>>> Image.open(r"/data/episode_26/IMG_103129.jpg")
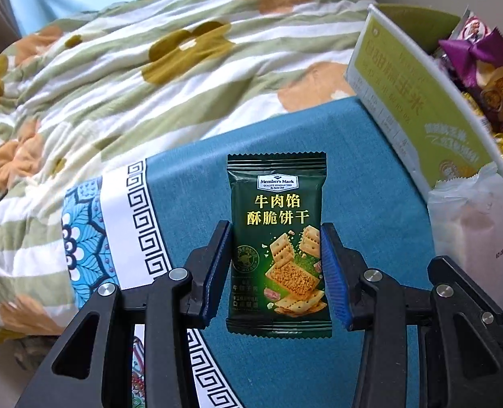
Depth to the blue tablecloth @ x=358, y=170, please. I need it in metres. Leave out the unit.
0.258
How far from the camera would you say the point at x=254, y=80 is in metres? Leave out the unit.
0.505
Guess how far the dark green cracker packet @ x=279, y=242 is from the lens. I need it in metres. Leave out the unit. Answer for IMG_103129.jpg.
0.123
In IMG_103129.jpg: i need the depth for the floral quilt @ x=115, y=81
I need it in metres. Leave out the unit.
0.541
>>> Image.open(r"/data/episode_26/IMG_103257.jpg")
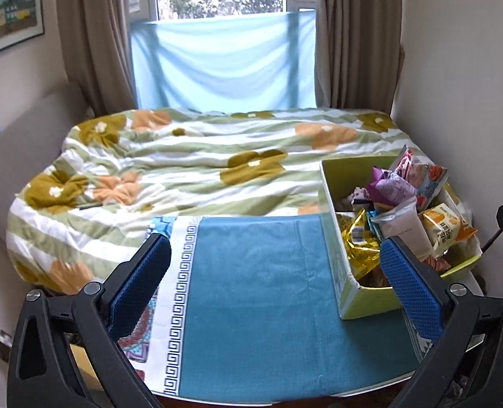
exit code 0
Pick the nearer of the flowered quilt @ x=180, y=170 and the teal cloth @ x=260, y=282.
teal cloth
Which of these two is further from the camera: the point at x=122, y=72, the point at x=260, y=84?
point at x=260, y=84
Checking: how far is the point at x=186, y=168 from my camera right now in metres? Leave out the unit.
1.045
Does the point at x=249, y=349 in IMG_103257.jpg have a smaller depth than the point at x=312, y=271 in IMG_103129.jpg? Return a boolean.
False
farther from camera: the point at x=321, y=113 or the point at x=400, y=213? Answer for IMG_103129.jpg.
point at x=321, y=113
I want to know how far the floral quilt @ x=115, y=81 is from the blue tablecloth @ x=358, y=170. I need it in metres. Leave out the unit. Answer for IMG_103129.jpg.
0.635
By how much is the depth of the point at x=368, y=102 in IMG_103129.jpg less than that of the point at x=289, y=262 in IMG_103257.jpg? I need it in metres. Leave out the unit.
0.213
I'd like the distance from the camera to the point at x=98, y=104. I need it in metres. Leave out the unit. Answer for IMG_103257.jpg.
1.358
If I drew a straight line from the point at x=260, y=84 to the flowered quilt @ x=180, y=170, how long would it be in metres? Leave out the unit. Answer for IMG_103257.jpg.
0.857
